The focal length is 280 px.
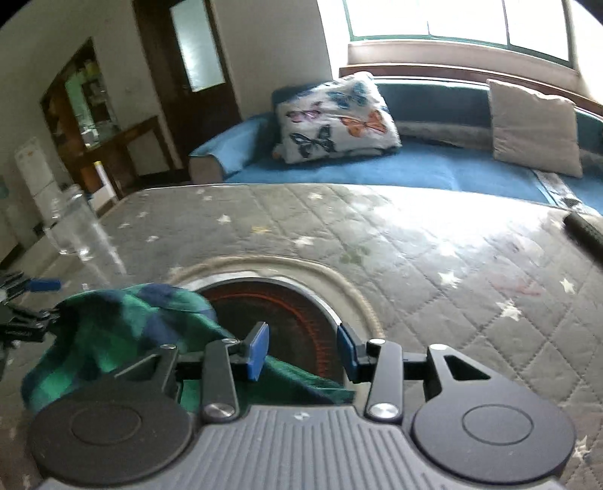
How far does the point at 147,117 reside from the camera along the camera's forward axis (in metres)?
2.214

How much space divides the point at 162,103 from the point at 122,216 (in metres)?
2.238

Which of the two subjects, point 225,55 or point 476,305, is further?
point 225,55

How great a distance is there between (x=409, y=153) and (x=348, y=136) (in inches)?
13.02

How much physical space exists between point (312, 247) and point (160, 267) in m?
0.220

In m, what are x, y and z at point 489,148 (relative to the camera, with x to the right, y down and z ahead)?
(1.079, -0.656, 1.260)

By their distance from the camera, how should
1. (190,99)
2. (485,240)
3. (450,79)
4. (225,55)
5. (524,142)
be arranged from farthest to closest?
(190,99) → (225,55) → (450,79) → (524,142) → (485,240)

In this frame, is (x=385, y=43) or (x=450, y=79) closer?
(x=450, y=79)

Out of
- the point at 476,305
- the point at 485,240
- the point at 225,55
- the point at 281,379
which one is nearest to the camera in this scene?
the point at 281,379

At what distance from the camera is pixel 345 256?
310mm

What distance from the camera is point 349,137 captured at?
131.0 centimetres

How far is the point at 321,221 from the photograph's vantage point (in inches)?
14.70

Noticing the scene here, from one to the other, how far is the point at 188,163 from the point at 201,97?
2.259 ft

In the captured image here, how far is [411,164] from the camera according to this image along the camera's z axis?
1.207 m

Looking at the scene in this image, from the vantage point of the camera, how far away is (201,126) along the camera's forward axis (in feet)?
7.783

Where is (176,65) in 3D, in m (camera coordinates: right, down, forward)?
(-1.211, -1.878, 1.988)

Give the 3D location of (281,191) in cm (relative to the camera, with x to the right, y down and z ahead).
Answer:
(-3.7, -11.9, 46.4)

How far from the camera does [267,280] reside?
0.310 metres

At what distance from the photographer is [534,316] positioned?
196mm

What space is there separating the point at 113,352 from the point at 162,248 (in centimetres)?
21.8

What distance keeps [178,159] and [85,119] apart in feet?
9.313

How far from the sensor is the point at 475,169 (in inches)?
43.48
